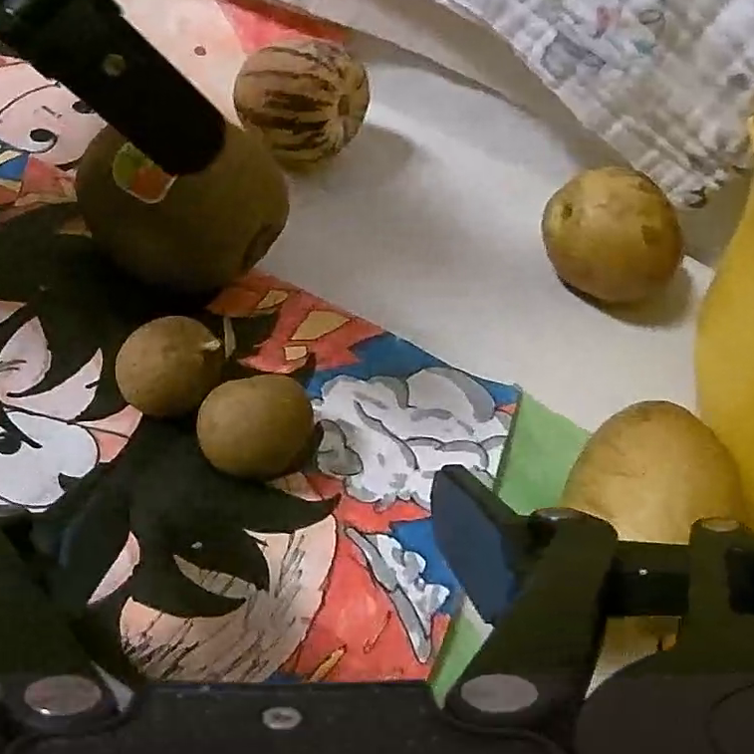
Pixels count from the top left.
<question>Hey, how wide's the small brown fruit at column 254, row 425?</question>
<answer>29 mm</answer>
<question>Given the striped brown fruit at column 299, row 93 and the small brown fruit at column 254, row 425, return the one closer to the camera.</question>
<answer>the small brown fruit</answer>
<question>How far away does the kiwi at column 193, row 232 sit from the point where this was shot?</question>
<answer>207 mm</answer>
